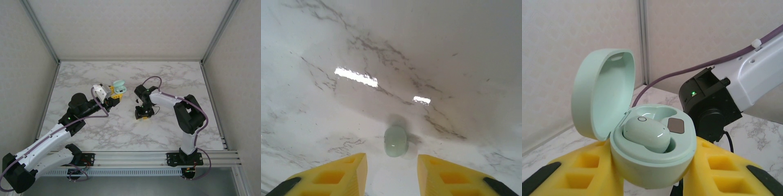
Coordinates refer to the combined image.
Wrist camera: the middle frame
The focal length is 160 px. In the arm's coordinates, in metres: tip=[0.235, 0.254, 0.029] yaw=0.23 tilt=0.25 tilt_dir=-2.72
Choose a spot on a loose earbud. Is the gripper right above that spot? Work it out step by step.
Loose earbud: pixel (395, 141)
Where the gripper would land: (396, 147)
Error right in the image: about 0.000 m
Error up in the image: about 0.004 m
Image right, in the arm's axes = (cos(yaw), sin(yaw)) = (cos(0.23), sin(0.23)) = (0.974, 0.228)
Image up, in the arm's axes = (-sin(yaw), cos(yaw)) = (-0.228, 0.974)
Move = error right * image right + error up * image up = 0.000 * (0.974, 0.228) + 0.004 * (-0.228, 0.974) = (-0.001, 0.004) m
Goal = tip + move = (0.235, 0.254) + (-0.001, 0.004) = (0.234, 0.258) m
Distance to move = sqrt((-0.001)^2 + 0.004^2) = 0.004 m
Lined up (within 0.02 m)? 0.004 < 0.02, so yes
